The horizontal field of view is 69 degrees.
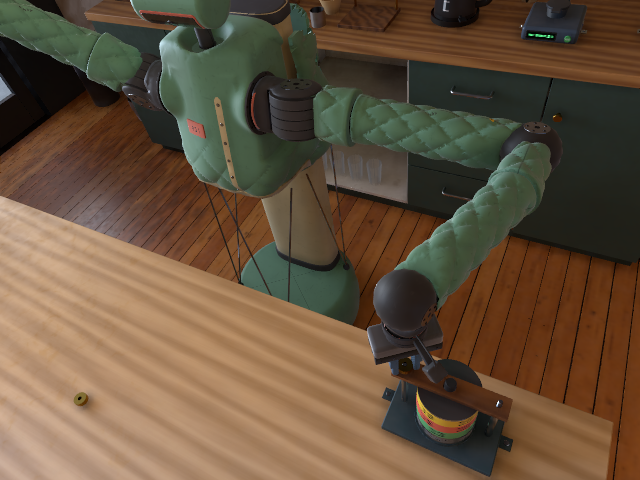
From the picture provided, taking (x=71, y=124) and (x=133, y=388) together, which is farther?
(x=71, y=124)

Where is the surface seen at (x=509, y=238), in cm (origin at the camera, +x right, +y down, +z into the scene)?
(90.5, -0.7, 224.2)

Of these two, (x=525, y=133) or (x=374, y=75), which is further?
(x=374, y=75)

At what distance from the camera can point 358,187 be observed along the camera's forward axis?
244.7 cm

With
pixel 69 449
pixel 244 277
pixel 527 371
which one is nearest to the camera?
pixel 69 449

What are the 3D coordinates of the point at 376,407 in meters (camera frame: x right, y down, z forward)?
(0.115, 0.341, 0.955)

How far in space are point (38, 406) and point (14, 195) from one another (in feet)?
7.917

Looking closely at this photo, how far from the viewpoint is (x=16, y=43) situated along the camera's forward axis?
3.195 metres

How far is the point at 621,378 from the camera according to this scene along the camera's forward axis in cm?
175.2

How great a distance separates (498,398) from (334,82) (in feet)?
6.514

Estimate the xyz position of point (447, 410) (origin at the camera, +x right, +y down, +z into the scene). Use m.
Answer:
(0.214, 0.287, 0.789)

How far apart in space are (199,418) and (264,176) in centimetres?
64.2

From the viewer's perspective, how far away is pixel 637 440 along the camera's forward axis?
1612mm

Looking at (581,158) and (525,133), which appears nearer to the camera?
(525,133)

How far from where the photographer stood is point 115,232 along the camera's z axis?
2634 millimetres

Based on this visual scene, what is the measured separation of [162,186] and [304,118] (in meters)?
1.963

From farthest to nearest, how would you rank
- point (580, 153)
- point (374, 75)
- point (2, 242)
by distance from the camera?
point (374, 75), point (580, 153), point (2, 242)

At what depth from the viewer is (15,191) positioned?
3.006 meters

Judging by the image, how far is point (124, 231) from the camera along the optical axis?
8.625ft

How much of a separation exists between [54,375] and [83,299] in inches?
8.36

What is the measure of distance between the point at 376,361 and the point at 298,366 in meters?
0.335

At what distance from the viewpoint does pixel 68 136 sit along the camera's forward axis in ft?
10.958

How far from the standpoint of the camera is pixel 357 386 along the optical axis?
38.93 inches
